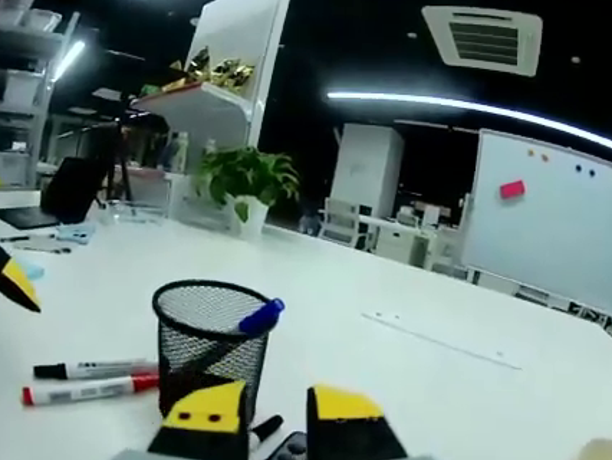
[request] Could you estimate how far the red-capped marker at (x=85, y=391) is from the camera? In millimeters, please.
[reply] Around 161 mm.
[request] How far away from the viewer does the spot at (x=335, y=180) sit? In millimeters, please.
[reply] Maybe 5845 mm.
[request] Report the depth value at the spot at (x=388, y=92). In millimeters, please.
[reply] It's about 3793 mm away.
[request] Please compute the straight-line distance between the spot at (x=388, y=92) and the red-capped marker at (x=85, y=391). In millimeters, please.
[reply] They're about 4367 mm apart.
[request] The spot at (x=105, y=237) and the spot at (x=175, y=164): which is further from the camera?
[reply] The more distant is the spot at (x=175, y=164).
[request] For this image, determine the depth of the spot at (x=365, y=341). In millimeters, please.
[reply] 396 mm or so.
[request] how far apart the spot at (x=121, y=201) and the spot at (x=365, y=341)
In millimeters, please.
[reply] Roughly 856 mm.
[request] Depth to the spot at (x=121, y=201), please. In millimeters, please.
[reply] Around 850 mm.
